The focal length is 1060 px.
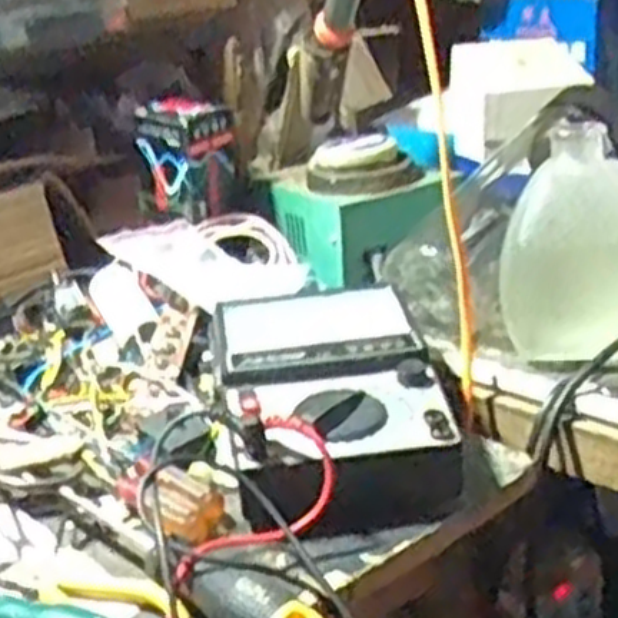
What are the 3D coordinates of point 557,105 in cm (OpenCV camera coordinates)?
(17.0, -14.0, 74.1)

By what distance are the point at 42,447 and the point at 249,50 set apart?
0.43m

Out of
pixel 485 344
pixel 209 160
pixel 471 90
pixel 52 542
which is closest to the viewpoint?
pixel 52 542

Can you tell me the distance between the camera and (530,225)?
60.0 cm

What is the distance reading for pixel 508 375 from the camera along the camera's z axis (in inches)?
23.66

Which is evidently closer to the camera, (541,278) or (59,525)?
(59,525)

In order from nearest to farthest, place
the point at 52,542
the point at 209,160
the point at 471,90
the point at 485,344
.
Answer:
the point at 52,542, the point at 485,344, the point at 209,160, the point at 471,90

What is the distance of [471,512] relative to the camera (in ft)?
1.70

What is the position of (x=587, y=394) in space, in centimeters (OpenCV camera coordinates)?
(14.5, 4.5, 56.8)

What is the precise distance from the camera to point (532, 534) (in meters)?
0.60

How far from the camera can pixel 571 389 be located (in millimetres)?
569

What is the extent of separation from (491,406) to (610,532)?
267mm

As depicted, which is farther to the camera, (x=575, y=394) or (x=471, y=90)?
(x=471, y=90)

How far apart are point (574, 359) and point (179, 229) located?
0.28m

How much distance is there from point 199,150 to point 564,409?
0.994 ft

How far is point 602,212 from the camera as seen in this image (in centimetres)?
60.1

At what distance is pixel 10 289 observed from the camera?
0.70 meters

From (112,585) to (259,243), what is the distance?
1.087ft

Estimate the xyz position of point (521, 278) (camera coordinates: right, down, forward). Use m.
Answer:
(0.119, -0.017, 0.606)

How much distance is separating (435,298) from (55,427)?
240 millimetres

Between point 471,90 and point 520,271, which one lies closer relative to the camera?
point 520,271

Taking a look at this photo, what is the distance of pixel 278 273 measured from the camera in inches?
27.76

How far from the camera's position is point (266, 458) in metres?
0.49
